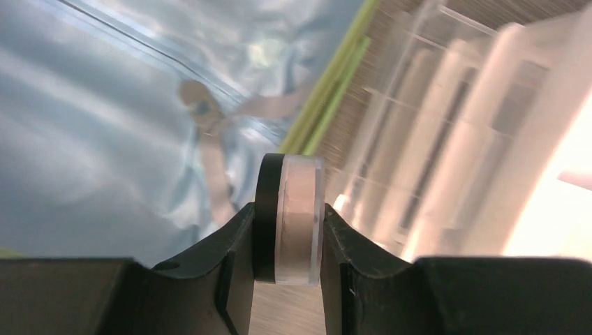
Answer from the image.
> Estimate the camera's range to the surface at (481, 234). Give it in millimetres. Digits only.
203
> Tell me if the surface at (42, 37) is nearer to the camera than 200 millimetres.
no
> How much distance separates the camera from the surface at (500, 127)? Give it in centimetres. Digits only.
23.5
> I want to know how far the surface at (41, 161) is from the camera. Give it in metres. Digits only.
0.340
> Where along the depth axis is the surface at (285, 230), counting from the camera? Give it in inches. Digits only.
4.8
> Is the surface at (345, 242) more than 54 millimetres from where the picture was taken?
yes
